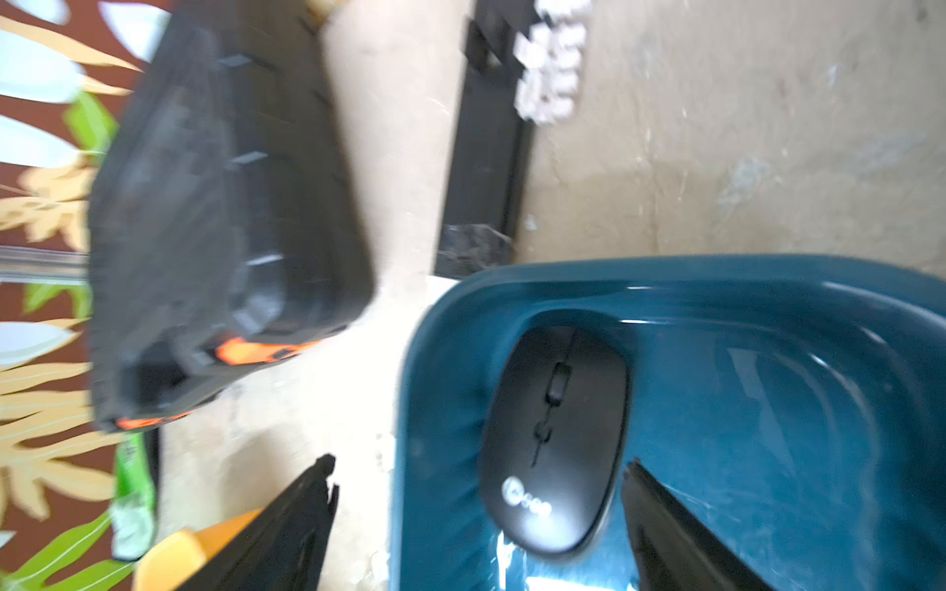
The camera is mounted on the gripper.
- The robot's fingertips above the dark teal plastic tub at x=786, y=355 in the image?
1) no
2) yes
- 1
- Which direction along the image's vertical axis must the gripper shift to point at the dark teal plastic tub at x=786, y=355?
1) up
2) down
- 1
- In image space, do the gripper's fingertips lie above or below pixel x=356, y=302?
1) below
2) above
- 1
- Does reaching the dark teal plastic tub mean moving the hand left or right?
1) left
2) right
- 2
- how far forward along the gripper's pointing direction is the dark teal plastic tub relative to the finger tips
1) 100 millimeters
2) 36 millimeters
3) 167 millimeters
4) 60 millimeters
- 2
